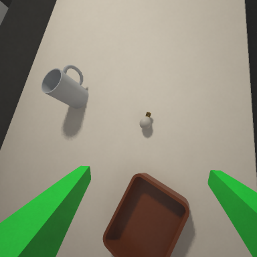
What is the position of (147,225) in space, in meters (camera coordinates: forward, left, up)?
(0.252, -0.038, -0.192)

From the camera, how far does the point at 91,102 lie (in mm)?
409

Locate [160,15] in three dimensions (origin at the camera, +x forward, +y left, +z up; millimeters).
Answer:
(387, -100, 342)

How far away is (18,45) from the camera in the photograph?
1.895 feet

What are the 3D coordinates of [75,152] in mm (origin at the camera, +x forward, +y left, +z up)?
(379, 149, -71)

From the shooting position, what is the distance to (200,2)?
1.123 ft

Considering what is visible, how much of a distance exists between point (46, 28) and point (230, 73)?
0.842 meters

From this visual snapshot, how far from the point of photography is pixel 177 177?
25.5 cm

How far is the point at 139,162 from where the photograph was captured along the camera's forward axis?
0.968ft

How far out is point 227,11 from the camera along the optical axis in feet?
0.996

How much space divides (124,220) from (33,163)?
354mm

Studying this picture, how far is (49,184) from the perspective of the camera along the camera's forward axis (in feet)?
1.276

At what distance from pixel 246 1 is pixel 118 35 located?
4.614 feet

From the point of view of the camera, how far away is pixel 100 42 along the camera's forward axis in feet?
1.537

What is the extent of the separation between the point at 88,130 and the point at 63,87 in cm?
13.1

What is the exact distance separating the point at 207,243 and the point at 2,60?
2.762 ft

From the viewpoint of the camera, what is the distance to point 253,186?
20.4cm

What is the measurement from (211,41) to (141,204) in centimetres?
40.8
